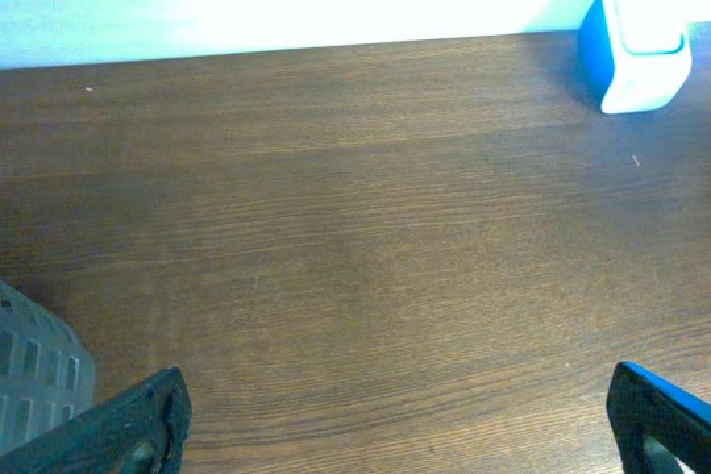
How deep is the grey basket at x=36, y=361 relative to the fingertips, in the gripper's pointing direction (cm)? 12.8
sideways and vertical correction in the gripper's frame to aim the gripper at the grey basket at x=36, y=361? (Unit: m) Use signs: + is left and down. 0.224, 0.109
